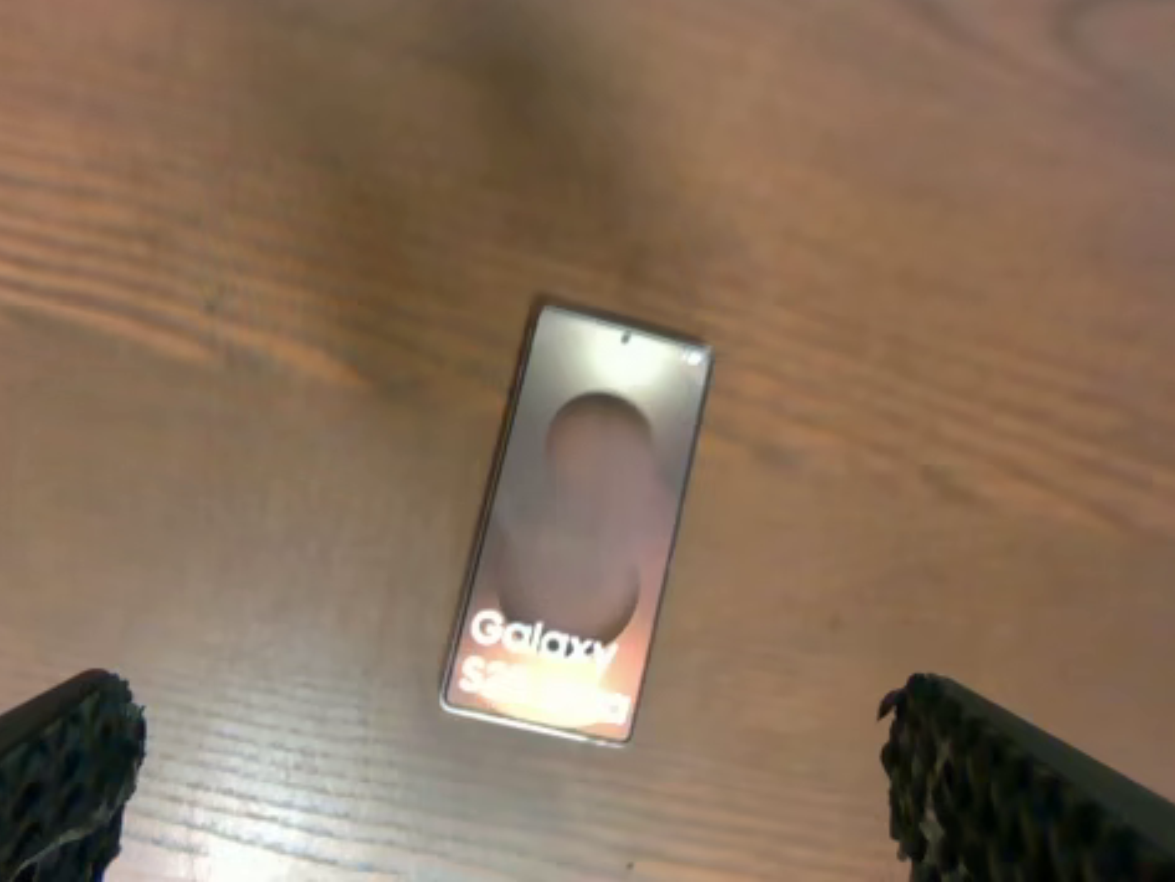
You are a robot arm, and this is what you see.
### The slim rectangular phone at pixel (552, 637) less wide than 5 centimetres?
no

